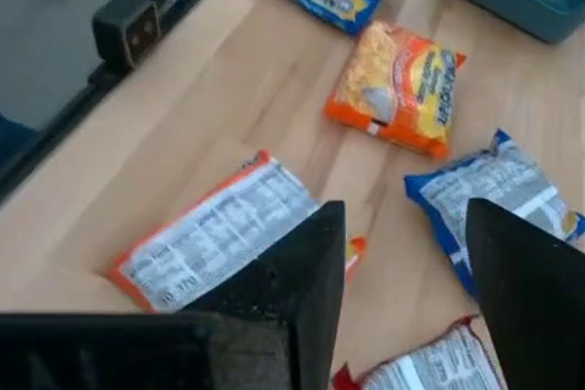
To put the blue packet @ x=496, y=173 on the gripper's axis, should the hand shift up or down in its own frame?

down

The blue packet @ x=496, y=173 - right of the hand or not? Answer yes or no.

Yes

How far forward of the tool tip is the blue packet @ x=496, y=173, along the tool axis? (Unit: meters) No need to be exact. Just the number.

0.23

